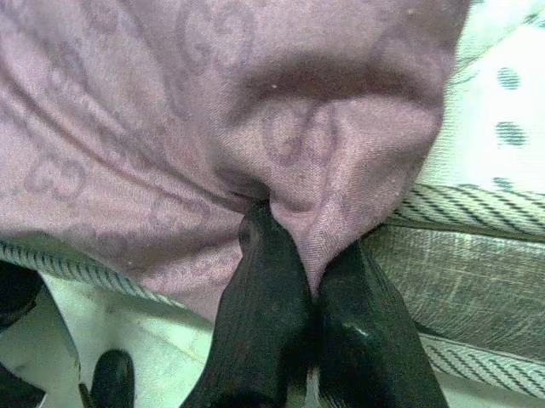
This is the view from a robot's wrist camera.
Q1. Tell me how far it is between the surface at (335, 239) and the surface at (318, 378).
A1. Approx. 27 millimetres.

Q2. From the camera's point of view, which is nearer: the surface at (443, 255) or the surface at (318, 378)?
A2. The surface at (318, 378).

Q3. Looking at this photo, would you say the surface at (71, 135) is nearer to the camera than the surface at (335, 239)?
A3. Nope.

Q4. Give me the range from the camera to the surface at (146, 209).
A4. Approx. 102 millimetres.

